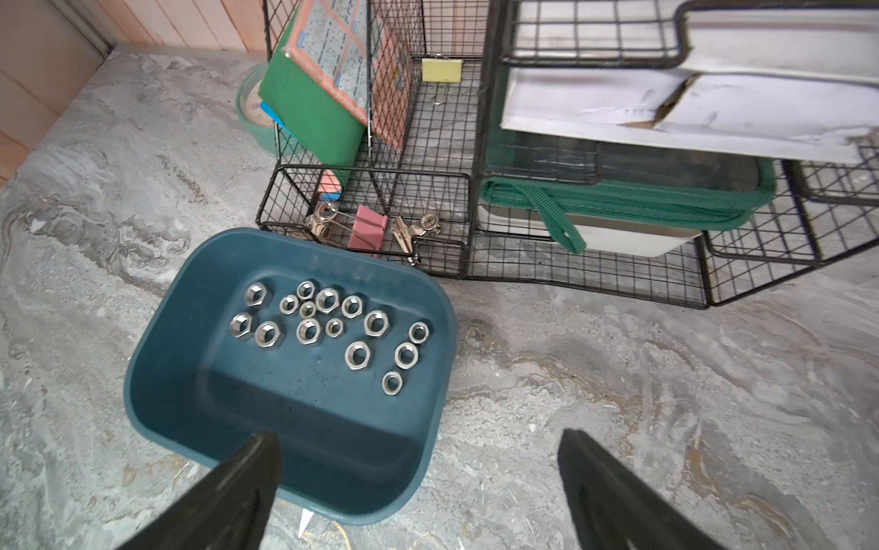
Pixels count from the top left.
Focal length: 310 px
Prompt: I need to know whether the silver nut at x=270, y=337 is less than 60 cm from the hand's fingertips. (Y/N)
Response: Y

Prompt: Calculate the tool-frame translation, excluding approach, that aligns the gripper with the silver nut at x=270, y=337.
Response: left by 15.4 cm, down by 10.3 cm

